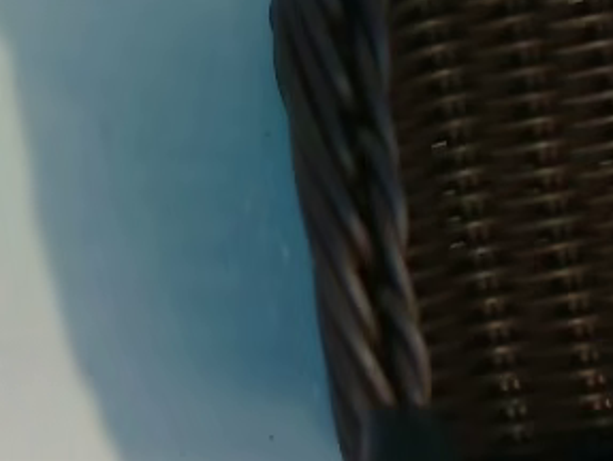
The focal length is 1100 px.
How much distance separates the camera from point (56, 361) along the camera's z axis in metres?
0.155

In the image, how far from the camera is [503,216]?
0.538 ft

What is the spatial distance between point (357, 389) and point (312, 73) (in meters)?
0.033

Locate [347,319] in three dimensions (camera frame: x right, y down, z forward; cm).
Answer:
(0.4, 0.9, 11.5)

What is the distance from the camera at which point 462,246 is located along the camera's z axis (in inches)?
6.43

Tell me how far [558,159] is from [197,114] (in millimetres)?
53

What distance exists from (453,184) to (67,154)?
56 millimetres

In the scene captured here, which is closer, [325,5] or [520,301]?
[325,5]

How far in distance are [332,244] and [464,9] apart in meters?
0.059

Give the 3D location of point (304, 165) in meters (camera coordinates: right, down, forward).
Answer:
(0.000, -0.007, 0.116)

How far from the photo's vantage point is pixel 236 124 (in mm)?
162

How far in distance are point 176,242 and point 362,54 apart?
0.192 ft

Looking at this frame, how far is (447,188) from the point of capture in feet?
0.532

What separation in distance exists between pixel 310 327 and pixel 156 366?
2.4 centimetres

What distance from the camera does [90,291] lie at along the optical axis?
156mm

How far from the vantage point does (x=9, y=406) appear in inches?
6.03

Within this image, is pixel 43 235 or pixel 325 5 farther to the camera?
pixel 43 235

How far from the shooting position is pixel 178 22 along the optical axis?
0.158m

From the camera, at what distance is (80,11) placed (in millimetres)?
153

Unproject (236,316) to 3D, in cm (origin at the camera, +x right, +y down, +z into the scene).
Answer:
(-1.0, 1.3, 16.4)
